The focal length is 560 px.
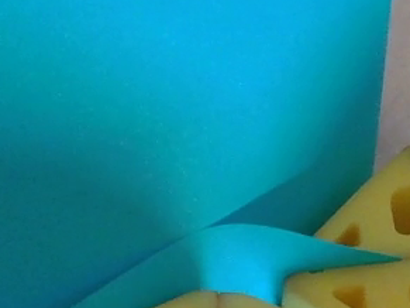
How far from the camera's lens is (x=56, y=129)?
0.228 ft

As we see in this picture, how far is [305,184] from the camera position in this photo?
0.110 metres

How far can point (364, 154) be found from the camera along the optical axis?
12.2 centimetres

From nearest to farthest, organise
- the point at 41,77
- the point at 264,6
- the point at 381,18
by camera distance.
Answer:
the point at 41,77 < the point at 264,6 < the point at 381,18

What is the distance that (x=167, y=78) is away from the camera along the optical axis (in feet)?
0.262

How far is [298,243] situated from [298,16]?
0.041 meters

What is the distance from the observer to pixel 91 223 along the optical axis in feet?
0.251

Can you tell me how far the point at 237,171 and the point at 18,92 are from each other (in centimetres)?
4.2

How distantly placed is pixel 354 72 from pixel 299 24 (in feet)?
0.072

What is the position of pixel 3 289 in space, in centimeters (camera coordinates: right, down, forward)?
(-2.5, 1.7, 7.0)

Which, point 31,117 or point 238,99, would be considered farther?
point 238,99

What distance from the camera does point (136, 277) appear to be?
8.3 centimetres

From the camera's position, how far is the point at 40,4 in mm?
64

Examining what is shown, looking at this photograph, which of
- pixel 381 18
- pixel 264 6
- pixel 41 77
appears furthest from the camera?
pixel 381 18

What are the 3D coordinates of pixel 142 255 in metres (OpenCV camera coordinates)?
(-0.009, 0.015, 0.085)

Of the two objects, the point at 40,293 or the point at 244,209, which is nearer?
the point at 40,293

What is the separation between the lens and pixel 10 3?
61 mm

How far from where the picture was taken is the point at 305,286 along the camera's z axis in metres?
0.102

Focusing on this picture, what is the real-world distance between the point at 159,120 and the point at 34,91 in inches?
0.79

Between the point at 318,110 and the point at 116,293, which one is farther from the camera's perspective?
the point at 318,110

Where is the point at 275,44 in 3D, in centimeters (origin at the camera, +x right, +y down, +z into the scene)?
(1.2, -1.9, 9.4)

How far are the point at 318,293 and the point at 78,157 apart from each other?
2.05 inches
